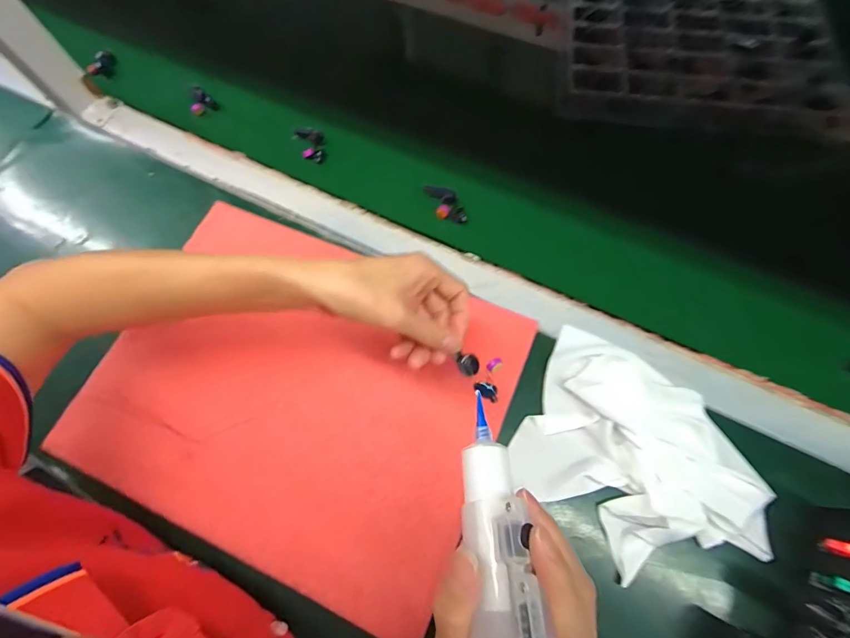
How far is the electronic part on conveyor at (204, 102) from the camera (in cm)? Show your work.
Endpoints: (197, 86), (197, 116)
True size ~ 3.5 cm
Size in pixels = 116 - 86 = 30 px
Focal length ~ 400 px
Distance from the camera = focal length * true size / size in pixels = 400 * 3.5 / 30 = 46.7 cm
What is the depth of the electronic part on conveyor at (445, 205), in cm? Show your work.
Endpoints: (423, 186), (466, 221)
True size ~ 5.6 cm
Size in pixels = sqrt((466 - 423)**2 + (221 - 186)**2) = 55 px
Distance from the camera = focal length * true size / size in pixels = 400 * 5.6 / 55 = 40.7 cm
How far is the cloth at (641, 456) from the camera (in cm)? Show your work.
Endpoints: (553, 349), (773, 558)
True size ~ 22.9 cm
Size in pixels = sqrt((773 - 553)**2 + (558 - 349)**2) = 303 px
Distance from the camera = focal length * true size / size in pixels = 400 * 22.9 / 303 = 30.2 cm
